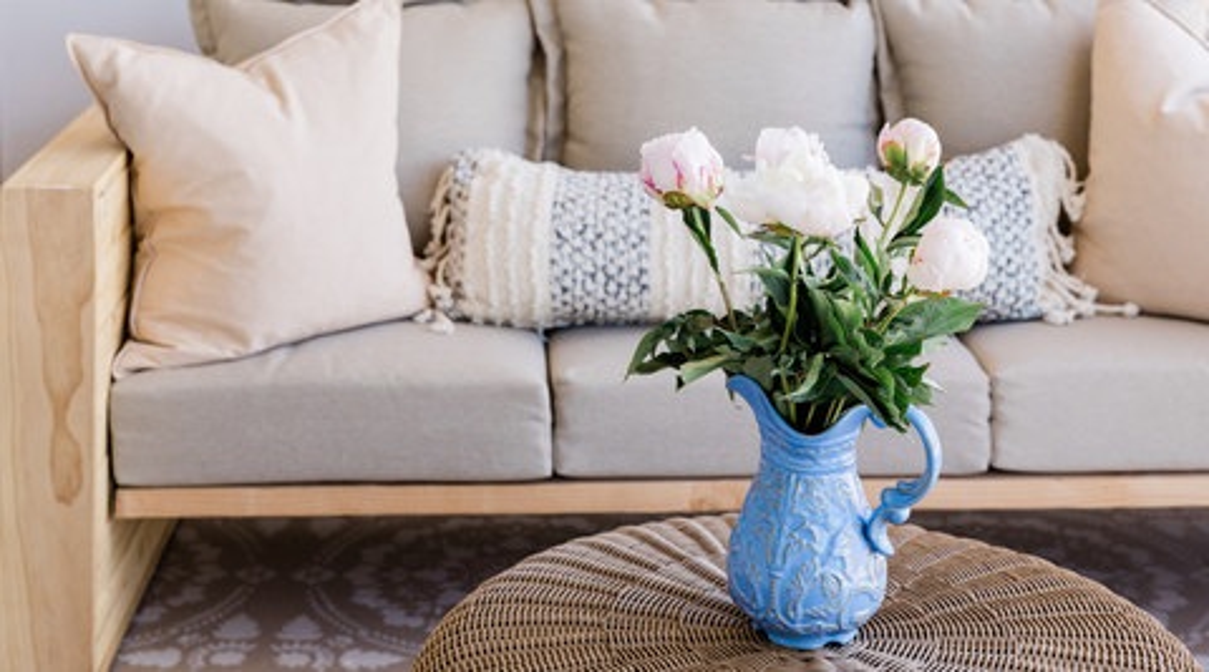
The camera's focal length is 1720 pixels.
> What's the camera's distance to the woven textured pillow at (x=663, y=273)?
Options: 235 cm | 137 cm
235 cm
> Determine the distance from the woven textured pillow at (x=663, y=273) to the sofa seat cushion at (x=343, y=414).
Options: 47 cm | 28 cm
47 cm
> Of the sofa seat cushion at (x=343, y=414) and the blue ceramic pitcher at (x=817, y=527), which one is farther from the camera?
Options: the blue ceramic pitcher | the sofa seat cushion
the sofa seat cushion
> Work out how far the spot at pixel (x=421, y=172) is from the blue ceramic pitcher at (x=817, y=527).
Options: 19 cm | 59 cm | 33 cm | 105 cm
105 cm
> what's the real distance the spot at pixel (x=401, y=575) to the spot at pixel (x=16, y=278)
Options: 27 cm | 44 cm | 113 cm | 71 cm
71 cm
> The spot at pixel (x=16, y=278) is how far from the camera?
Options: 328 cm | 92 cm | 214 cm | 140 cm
214 cm
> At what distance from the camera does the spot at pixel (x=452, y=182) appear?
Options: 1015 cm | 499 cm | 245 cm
245 cm
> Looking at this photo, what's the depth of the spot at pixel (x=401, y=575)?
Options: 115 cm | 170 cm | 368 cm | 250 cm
250 cm
